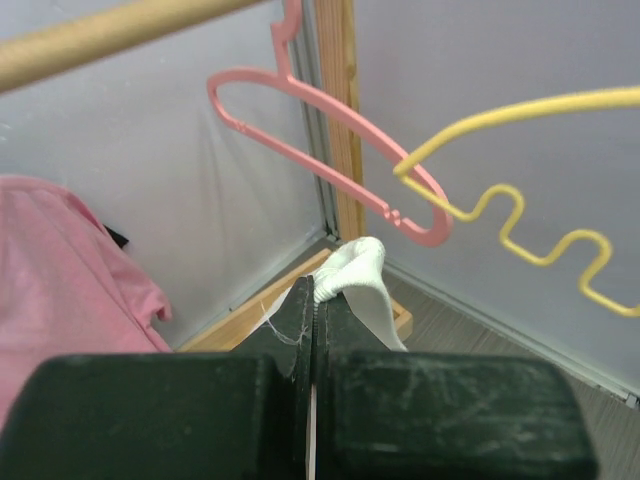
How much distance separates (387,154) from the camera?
334 millimetres

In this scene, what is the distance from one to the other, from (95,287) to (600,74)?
1.920 feet

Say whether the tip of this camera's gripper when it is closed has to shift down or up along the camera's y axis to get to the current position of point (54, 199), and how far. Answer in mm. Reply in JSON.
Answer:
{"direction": "up", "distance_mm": 63}

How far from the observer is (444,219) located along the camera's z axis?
0.31 m

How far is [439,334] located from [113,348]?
51.0 cm

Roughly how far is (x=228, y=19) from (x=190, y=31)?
0.216 feet

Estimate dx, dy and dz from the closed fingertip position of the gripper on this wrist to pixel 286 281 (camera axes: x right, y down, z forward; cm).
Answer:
(-6.3, 6.1, 61.4)

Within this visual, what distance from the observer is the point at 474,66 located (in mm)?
503

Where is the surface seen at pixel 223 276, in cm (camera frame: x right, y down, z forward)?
(-19.2, 7.0, 78.1)

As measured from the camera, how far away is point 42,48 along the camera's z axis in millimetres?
255

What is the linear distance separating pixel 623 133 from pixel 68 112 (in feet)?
2.13

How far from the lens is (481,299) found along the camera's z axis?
74.5cm

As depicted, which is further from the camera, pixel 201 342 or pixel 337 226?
pixel 337 226

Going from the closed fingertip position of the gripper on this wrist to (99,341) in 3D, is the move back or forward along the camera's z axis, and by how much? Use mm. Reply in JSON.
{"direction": "forward", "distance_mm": 253}

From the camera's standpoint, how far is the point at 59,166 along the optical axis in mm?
492

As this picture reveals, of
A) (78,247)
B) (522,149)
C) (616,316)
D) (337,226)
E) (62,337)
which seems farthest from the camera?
(337,226)

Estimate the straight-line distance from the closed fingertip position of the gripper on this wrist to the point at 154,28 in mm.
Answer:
254

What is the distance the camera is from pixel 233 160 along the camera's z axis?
0.68 metres

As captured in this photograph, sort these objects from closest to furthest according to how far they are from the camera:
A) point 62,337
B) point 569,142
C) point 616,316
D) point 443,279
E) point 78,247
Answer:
point 62,337 → point 78,247 → point 569,142 → point 616,316 → point 443,279

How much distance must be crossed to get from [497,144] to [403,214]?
25.3 centimetres

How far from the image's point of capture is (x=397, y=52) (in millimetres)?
570

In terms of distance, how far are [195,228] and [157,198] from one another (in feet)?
0.31

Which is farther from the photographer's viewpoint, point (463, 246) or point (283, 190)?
point (283, 190)

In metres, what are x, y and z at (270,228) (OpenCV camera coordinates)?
(-0.104, -0.027, 0.824)

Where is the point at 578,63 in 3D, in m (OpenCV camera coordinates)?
(0.282, -0.194, 0.422)

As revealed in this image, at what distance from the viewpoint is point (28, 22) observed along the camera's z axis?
42.2 centimetres

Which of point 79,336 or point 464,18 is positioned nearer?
point 79,336
